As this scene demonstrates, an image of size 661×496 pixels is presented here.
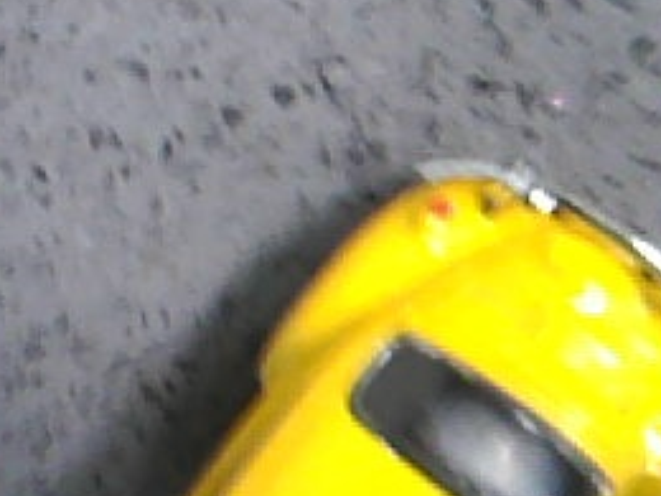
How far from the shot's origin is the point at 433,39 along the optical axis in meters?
0.153

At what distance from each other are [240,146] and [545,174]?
3.9 cm

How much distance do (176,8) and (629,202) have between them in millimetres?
62

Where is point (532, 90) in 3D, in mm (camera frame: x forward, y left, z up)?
(151, -24, 19)

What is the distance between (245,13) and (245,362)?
0.045 m

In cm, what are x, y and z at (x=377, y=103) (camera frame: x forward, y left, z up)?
(15.5, -0.6, 1.8)

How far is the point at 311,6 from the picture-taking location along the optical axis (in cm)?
15.6

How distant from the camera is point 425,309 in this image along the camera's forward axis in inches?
4.95

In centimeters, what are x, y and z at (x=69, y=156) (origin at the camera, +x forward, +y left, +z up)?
(16.5, 3.4, 1.2)

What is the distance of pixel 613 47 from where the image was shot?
0.486ft

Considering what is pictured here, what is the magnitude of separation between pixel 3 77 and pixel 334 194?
0.047 meters

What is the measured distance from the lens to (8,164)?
0.549 ft

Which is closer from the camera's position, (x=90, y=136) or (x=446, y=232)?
(x=446, y=232)

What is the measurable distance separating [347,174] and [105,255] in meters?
0.035

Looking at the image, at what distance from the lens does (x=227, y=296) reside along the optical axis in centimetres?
16.2

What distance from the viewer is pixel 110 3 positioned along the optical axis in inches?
6.36

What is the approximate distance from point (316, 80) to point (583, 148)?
3.4 cm

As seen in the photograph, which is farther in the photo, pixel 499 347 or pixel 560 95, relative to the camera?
pixel 560 95

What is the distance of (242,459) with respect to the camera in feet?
0.421

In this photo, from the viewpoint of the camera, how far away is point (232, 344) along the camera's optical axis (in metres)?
0.163
